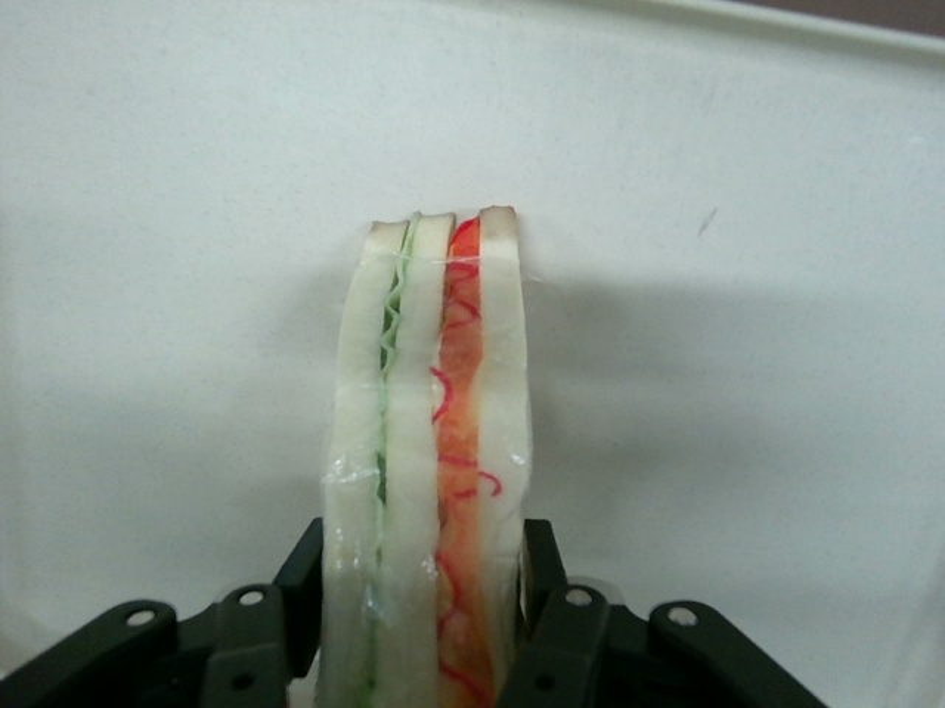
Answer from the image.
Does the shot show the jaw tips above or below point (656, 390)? Below.
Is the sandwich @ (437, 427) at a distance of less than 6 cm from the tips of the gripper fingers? Yes.
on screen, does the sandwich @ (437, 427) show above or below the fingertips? Above.
